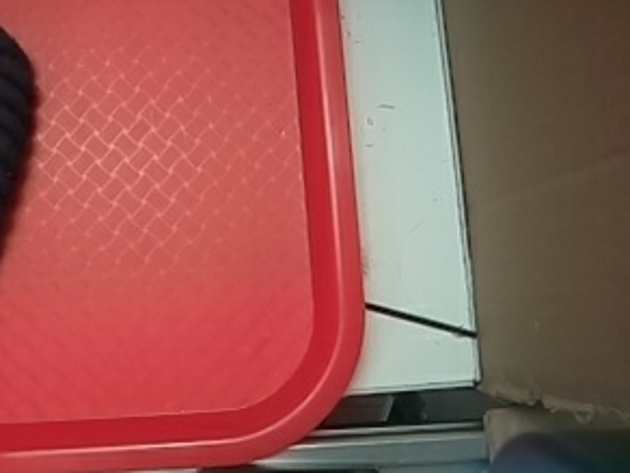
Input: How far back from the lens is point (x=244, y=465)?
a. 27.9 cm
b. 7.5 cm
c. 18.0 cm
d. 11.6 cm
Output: a
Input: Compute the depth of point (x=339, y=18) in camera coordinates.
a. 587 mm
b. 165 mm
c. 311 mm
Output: c
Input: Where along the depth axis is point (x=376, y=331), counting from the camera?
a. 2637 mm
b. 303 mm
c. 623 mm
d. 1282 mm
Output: b
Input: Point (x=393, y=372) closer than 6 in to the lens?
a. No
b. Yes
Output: a
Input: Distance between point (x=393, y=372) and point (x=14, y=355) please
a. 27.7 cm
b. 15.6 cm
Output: b
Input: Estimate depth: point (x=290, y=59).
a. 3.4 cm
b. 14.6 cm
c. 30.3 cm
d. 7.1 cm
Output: c
